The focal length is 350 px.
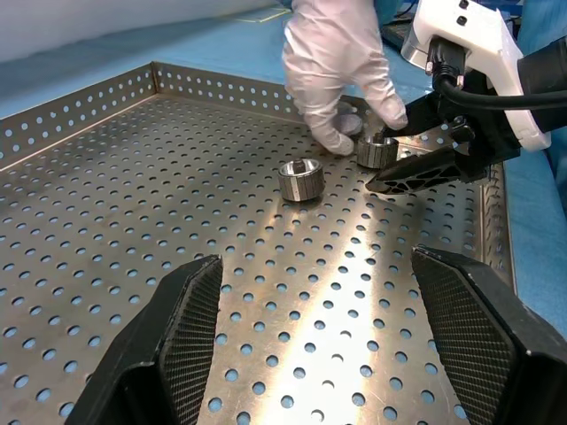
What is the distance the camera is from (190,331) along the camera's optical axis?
0.07 meters

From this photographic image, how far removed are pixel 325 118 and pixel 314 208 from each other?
0.09 metres

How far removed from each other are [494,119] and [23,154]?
1.294ft

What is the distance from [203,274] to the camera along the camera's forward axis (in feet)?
0.29

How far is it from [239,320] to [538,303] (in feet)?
0.61

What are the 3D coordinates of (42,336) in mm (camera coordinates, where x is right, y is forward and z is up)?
(-135, 192, -68)

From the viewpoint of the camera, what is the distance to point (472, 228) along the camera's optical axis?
10.41 inches

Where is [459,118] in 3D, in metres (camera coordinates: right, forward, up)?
(0.114, 0.227, 0.064)

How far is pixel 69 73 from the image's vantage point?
47.7 centimetres

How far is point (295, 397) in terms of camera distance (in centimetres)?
17.0

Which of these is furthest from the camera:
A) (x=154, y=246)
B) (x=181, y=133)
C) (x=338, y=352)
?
(x=181, y=133)

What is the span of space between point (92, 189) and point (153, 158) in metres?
0.06

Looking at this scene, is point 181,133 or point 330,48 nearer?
point 330,48

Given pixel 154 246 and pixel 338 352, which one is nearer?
pixel 338 352

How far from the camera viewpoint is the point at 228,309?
0.677 feet

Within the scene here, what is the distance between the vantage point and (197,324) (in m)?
0.08

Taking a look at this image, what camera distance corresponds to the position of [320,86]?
299mm

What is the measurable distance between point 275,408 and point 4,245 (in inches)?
8.53

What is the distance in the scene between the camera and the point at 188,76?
42.5 cm

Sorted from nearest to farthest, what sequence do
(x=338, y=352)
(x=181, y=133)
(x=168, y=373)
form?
(x=168, y=373) → (x=338, y=352) → (x=181, y=133)

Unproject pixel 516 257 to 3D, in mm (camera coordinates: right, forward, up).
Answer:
(166, 249, -30)

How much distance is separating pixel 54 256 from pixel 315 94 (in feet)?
0.78
